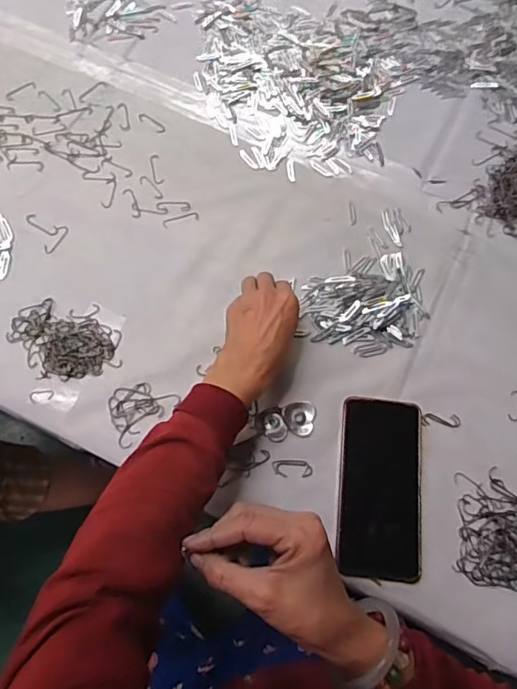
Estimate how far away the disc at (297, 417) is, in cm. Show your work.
Edges: (300, 401), (300, 437)
Actual size across the line of sight ≈ 3.7 cm
Apparent size = 437 - 401 = 36 px
Focal length ≈ 530 px
Depth = focal length * actual size / apparent size = 530 * 3.7 / 36 = 54.5 cm
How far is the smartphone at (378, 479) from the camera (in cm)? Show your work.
Edges: (378, 399), (378, 581)
Actual size across the line of sight ≈ 18.0 cm
Apparent size = 581 - 399 = 182 px
Depth = focal length * actual size / apparent size = 530 * 18.0 / 182 = 52.4 cm
